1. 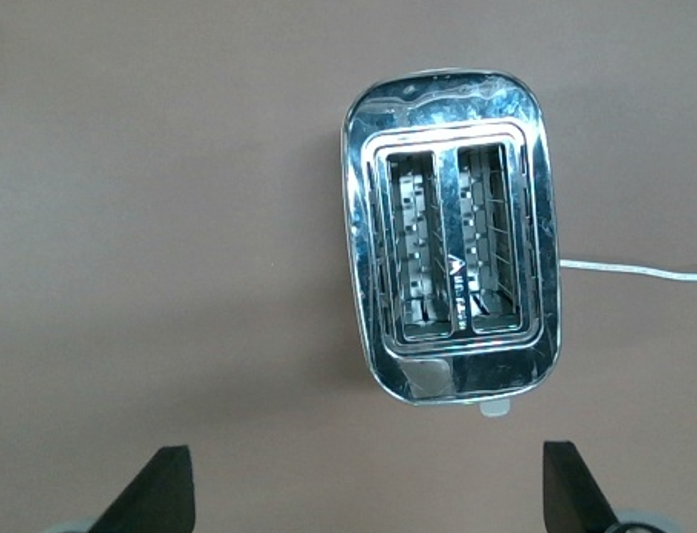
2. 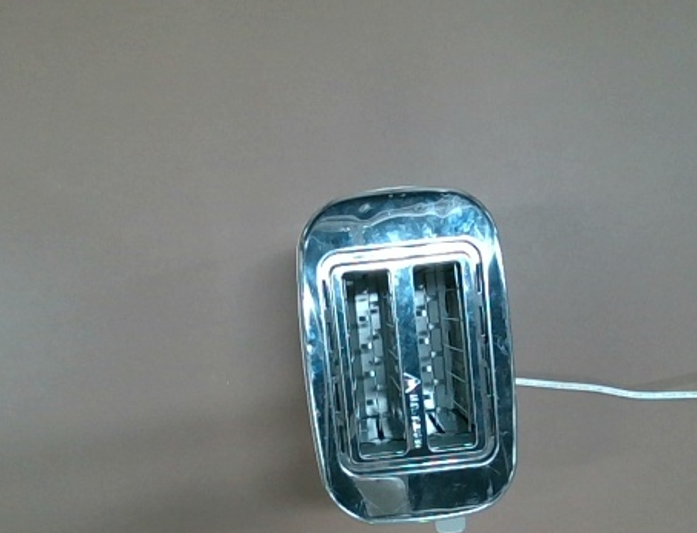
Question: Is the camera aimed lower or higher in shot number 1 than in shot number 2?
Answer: lower

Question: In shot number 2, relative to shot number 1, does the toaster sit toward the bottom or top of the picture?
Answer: bottom

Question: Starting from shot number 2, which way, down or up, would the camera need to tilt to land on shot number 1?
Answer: down

